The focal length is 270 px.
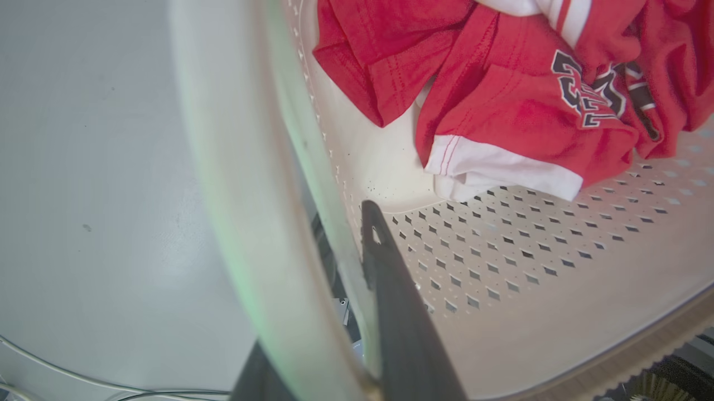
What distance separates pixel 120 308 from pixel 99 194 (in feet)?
0.64

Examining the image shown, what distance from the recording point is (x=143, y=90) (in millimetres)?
356

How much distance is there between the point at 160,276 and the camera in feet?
1.41

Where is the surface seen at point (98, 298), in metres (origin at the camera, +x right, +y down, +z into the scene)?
(-0.412, 0.170, 0.420)

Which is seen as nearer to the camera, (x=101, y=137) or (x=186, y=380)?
(x=101, y=137)

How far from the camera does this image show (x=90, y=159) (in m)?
0.37

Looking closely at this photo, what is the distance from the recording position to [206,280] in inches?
17.34

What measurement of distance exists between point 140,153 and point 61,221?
6.52 inches

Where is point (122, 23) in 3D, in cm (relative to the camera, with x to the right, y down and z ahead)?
(-29.8, -21.8, 33.2)

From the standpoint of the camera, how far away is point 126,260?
41.3cm

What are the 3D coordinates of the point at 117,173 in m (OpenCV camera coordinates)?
(-0.341, -0.028, 0.381)

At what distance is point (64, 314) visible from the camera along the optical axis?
0.42 m

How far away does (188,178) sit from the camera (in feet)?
1.29

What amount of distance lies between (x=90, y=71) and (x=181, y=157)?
15.4 cm

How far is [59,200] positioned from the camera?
377 mm

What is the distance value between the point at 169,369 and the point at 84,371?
0.494ft

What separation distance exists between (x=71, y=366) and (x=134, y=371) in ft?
0.34

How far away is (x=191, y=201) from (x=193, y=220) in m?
0.03

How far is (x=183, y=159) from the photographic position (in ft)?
1.27
